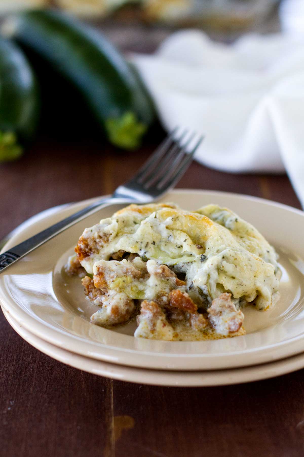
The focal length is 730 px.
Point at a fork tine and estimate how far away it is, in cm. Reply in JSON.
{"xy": [171, 161], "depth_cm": 48.1}
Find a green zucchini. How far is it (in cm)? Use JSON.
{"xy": [89, 71], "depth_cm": 60.5}
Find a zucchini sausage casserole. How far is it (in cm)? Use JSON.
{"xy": [176, 271], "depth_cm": 35.2}
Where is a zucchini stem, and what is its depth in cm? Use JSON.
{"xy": [125, 130], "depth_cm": 57.9}
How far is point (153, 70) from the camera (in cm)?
62.0
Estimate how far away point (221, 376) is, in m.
0.32
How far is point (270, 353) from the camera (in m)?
0.32
